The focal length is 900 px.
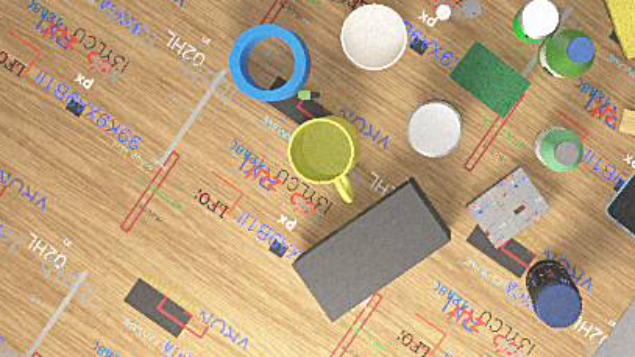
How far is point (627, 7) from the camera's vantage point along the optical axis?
1.177 meters

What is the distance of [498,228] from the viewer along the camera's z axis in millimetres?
1235

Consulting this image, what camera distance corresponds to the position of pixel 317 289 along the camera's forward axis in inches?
48.39

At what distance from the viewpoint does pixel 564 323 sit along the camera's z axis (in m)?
1.114

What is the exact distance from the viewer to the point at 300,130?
1.207 m

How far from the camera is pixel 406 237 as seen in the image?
3.949 feet

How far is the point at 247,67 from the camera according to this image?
1288mm

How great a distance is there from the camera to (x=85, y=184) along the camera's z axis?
1.346 metres

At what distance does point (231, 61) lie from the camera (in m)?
1.246
